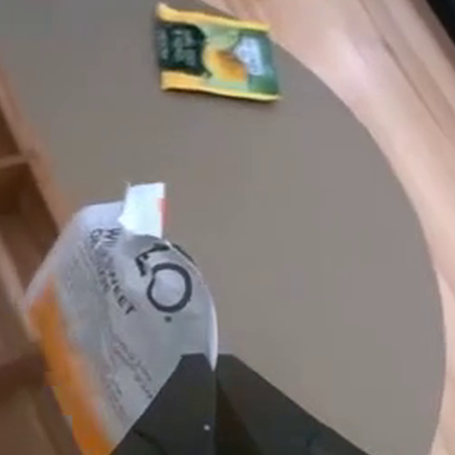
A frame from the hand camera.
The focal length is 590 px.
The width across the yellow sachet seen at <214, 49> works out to 7.7 centimeters.
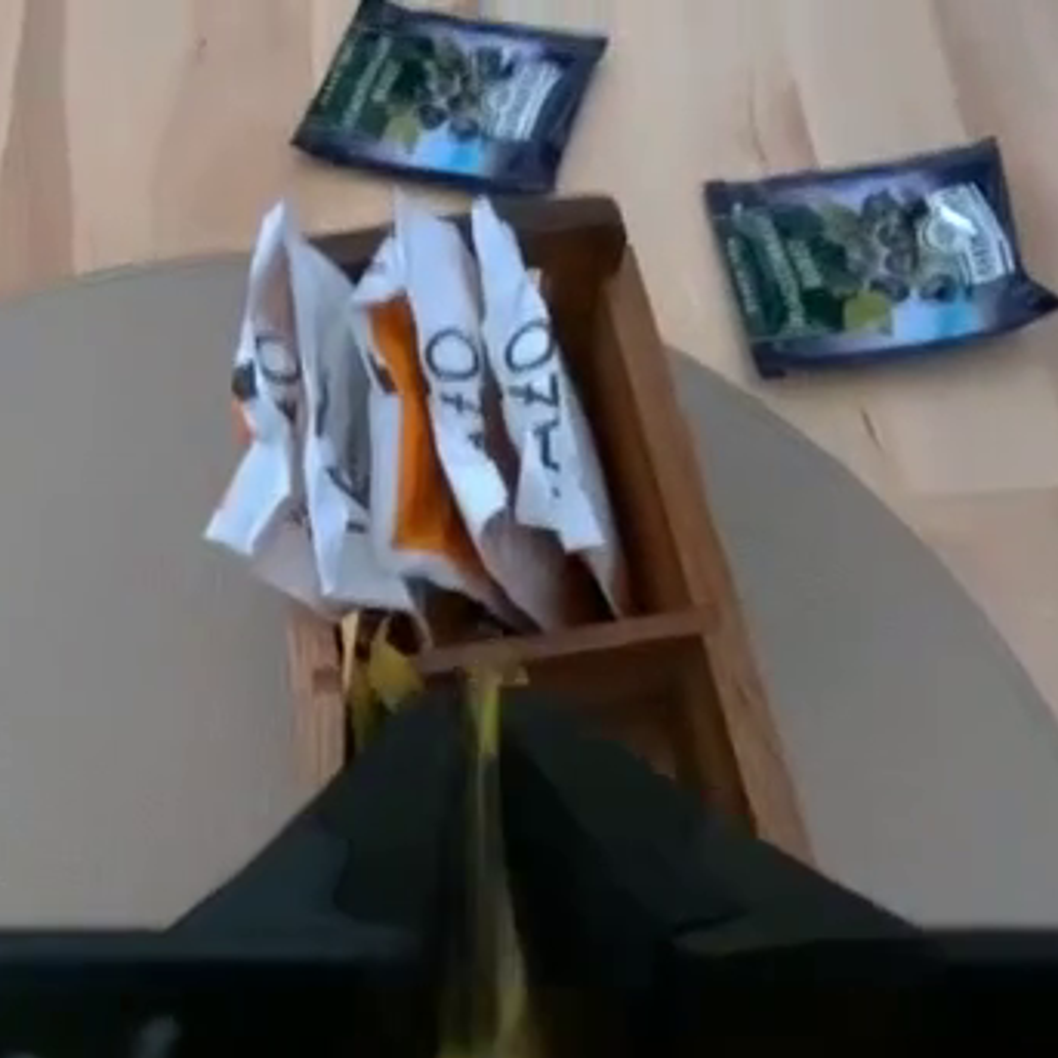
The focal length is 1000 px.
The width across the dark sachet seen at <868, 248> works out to 7.0 centimeters.
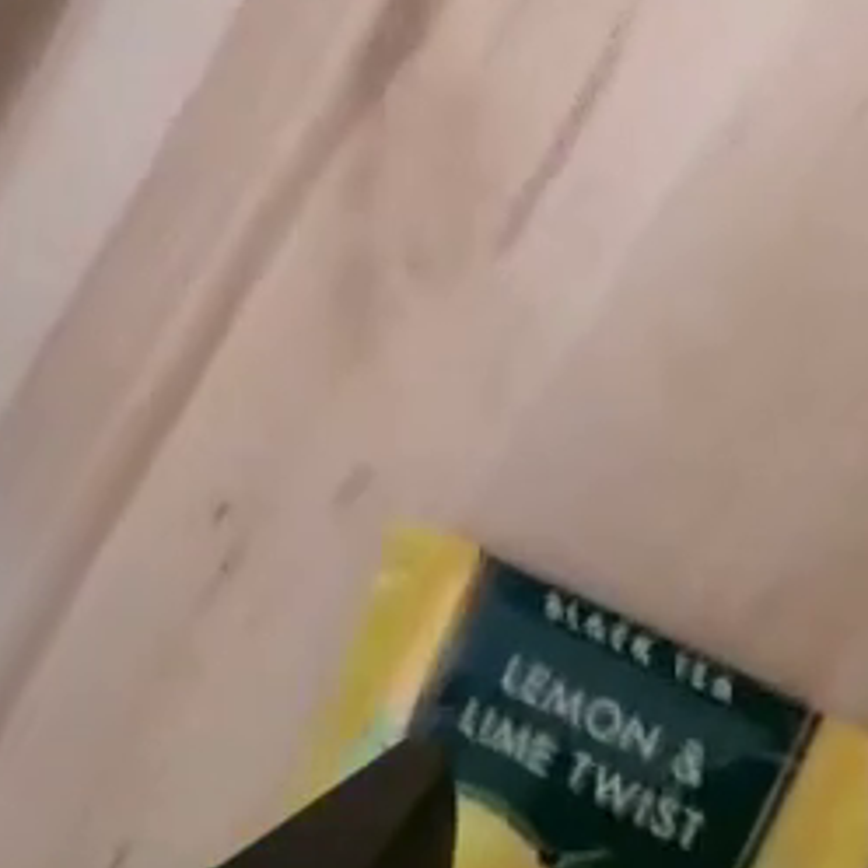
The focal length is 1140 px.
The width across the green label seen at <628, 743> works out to 2.7 centimeters.
